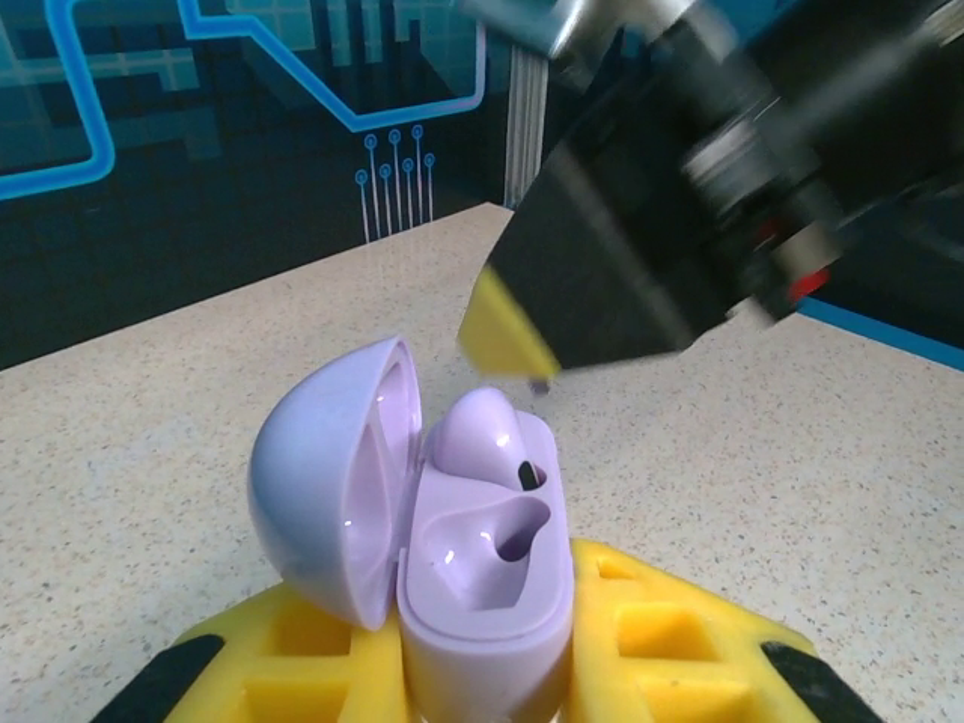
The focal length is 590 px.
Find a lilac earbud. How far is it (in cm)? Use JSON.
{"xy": [479, 445], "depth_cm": 8.0}
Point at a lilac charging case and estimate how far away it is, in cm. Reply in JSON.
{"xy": [366, 527], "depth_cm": 6.5}
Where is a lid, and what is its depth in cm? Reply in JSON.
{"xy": [336, 448], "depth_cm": 6.1}
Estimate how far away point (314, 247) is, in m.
0.704
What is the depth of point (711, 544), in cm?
37.9
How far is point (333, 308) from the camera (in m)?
0.621
